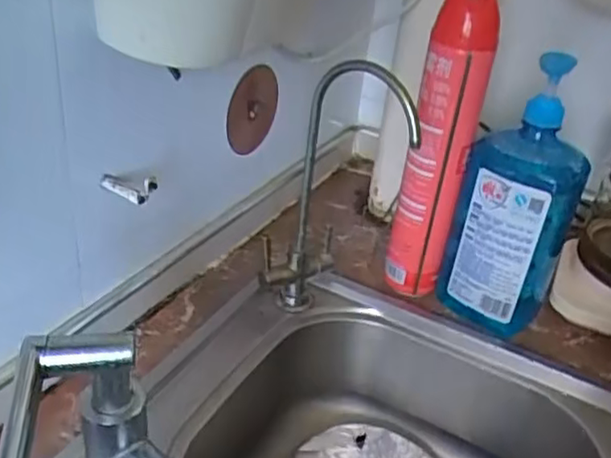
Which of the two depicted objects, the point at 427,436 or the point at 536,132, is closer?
the point at 536,132

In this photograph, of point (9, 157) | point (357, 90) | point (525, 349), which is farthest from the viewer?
point (357, 90)

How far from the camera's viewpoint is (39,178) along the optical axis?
519mm

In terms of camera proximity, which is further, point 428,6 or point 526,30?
point 526,30

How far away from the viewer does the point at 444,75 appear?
593 mm

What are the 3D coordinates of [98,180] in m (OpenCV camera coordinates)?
(-0.182, -0.043, 0.561)

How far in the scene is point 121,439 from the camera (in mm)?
434

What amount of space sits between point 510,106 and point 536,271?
36.0cm

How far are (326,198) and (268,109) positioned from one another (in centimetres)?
20.0

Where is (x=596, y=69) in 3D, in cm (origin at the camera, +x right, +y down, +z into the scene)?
(39.4, -21.6, 86.2)

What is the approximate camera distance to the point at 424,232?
0.698 m

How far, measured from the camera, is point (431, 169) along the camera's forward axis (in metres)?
0.655

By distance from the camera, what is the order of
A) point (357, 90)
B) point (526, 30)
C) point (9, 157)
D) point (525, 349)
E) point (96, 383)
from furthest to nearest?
point (357, 90) → point (526, 30) → point (525, 349) → point (9, 157) → point (96, 383)

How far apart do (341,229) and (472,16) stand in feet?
1.166

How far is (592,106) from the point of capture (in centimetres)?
91.7

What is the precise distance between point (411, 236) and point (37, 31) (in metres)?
0.417

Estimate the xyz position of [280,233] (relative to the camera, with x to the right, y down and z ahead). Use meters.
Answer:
(-0.033, 0.006, 0.825)

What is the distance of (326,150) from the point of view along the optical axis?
0.948m

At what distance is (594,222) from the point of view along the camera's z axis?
0.761 meters

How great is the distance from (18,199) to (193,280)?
25.2 centimetres

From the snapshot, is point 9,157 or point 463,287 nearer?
point 9,157

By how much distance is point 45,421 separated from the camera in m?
0.532

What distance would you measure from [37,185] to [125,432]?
0.712 ft
